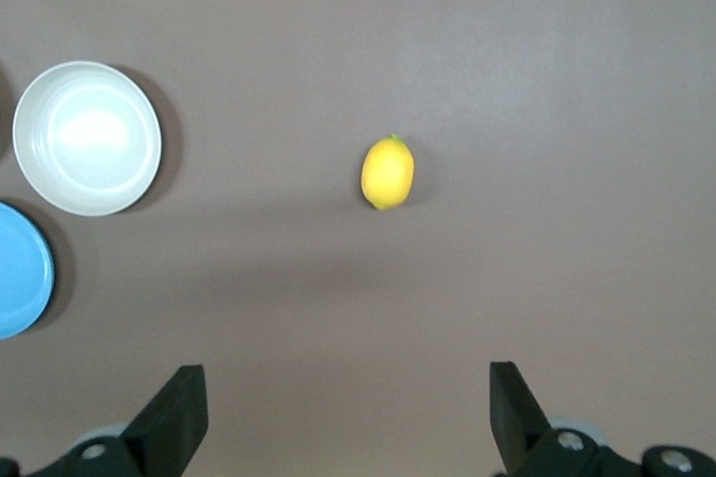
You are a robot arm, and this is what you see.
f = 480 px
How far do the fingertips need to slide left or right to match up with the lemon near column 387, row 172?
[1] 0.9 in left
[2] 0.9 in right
2
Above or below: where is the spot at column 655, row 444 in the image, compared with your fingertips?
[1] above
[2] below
2
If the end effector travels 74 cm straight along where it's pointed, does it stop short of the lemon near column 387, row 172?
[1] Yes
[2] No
2
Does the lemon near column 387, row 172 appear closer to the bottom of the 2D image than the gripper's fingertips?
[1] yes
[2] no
2
